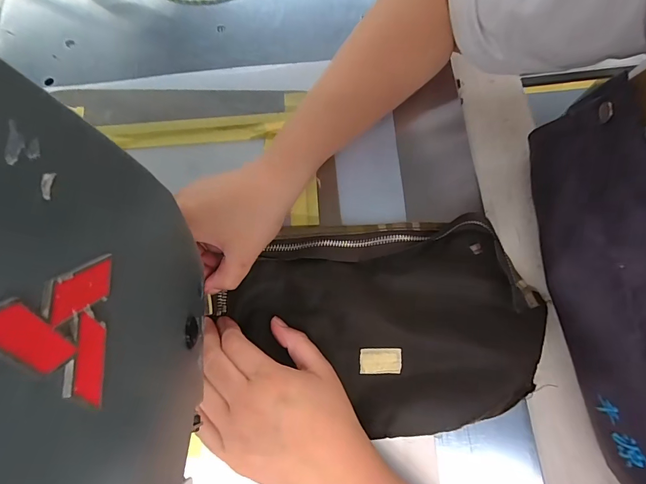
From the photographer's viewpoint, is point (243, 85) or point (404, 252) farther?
point (243, 85)

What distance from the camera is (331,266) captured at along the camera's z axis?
0.280 m

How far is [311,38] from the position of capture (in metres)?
0.360

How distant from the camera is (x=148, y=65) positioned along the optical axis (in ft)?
1.177

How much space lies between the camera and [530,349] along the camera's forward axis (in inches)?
9.99

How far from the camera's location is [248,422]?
0.715 feet

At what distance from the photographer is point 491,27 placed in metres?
0.263

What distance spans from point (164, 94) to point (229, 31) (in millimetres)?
95

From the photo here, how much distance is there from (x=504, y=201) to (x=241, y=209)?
23.0cm

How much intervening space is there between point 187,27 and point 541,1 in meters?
0.317

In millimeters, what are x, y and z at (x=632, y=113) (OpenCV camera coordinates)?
(176, -73, 203)

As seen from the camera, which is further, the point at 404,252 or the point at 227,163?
the point at 227,163

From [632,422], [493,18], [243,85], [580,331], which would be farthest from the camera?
[243,85]

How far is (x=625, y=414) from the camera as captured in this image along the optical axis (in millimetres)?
204

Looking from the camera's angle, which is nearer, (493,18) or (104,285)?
(104,285)

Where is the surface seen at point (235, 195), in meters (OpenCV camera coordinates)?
(-0.061, -0.032, 0.249)

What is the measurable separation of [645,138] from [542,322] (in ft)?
0.457

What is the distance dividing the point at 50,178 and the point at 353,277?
8.77 inches

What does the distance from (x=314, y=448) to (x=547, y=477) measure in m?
0.190

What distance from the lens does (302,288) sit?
0.922ft

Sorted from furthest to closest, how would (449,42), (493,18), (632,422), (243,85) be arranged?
(243,85) → (449,42) → (493,18) → (632,422)

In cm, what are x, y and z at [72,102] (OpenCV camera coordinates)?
(-23.8, -13.2, 34.0)

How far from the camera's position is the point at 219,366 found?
0.766ft
